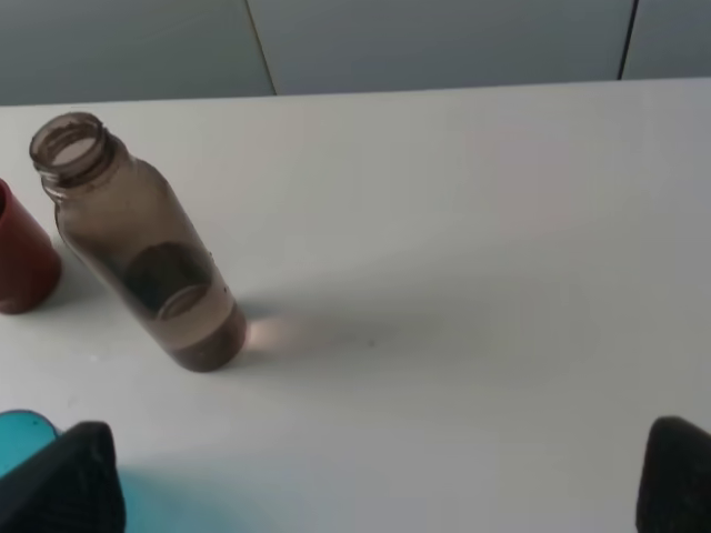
- the bottle real width (inches): 2.5
- real distance the teal cup at x=26, y=430 to the bottle at x=138, y=244 (inches): 5.4
